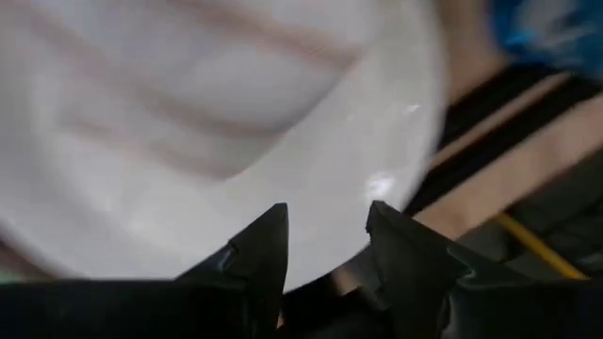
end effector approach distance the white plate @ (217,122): 12cm.
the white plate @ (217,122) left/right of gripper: Left.
